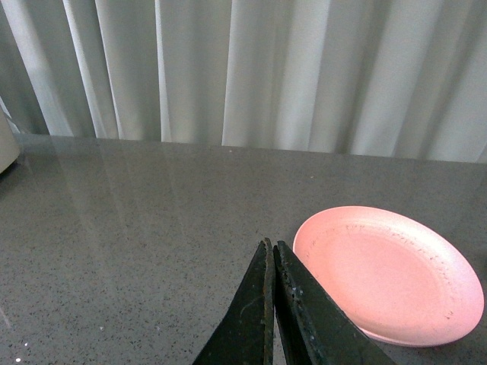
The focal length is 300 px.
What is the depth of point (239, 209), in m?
0.522
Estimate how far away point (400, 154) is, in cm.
71.1
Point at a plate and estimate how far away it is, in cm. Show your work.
Location: (403, 284)
Edge pixels: (328, 209), (458, 338)
Span in pixels = √((458 − 328)² + (338 − 209)²) = 183 px
Actual span ≈ 22.3 cm
Distance from the camera = focal length × actual span / span in pixels = 300 × 22.3 / 183 = 36.6 cm
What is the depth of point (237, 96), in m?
0.655
